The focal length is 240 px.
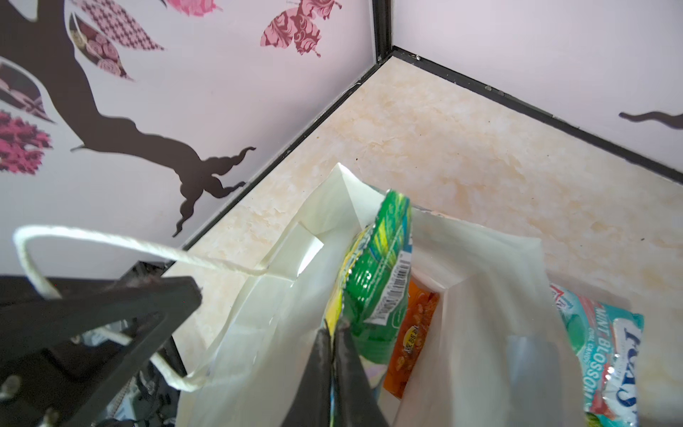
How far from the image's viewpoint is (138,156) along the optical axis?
0.396 m

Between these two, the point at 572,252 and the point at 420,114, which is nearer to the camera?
the point at 572,252

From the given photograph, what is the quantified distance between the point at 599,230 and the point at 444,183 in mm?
207

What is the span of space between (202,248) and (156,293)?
0.407 meters

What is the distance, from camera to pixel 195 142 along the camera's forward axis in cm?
44.6

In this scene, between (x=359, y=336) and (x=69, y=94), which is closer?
(x=359, y=336)

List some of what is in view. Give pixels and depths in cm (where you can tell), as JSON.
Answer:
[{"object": "green-yellow snack pouch", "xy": [381, 265]}, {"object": "orange pouch", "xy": [413, 333], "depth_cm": 31.4}, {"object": "teal pouch", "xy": [598, 351], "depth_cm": 25.3}]

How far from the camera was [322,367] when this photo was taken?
71 mm

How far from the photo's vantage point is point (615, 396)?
240 millimetres

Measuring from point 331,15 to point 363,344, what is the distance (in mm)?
554

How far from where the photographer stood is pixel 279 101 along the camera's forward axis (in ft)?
1.694

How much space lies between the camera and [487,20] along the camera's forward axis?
0.417m

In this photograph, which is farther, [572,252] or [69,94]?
[572,252]

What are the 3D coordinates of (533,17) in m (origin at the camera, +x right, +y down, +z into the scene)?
(0.315, -0.268, 0.371)

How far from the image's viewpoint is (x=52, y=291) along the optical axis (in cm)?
10.1

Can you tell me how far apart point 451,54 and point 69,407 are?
0.658m

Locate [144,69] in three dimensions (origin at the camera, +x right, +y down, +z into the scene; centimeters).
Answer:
(-26.5, -17.6, 33.8)

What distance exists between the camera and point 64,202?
1.197 feet
